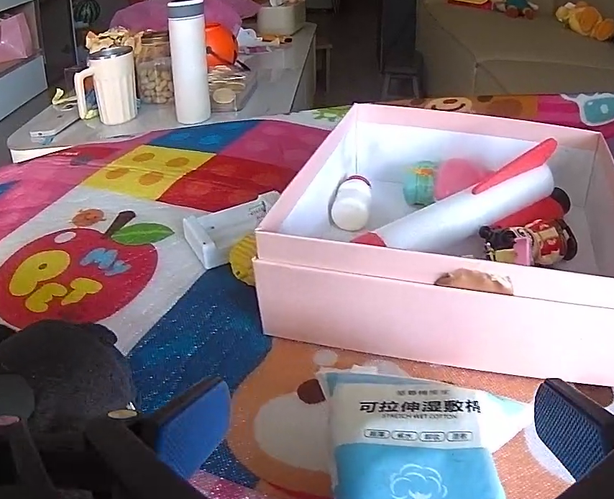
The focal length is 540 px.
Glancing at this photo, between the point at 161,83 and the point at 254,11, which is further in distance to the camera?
the point at 254,11

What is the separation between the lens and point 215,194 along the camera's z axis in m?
0.440

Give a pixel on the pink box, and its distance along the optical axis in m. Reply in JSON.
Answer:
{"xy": [444, 317], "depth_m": 0.250}

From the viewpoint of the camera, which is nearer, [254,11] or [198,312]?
[198,312]

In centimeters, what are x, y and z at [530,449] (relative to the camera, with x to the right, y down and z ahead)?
(10.1, 9.3, 21.9)

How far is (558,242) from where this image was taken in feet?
1.030

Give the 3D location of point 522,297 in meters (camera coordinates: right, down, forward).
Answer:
(0.098, 0.022, 0.230)

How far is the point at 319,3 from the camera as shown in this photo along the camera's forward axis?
3967 millimetres

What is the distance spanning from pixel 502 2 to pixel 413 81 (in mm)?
483

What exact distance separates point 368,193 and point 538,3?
7.316 feet

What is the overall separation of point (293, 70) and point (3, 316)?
1.051m

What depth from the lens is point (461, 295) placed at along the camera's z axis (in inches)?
9.45

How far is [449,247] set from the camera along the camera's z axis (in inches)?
13.00

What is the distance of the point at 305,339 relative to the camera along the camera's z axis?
0.287 metres

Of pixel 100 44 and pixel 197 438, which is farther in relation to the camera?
pixel 100 44

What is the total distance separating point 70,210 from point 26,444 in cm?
39.2

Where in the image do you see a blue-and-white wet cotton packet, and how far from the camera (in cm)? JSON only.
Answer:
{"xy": [415, 462], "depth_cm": 17.0}

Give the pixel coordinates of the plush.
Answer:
(62, 369)

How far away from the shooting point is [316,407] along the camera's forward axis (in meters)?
0.252

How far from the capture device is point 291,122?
575 mm
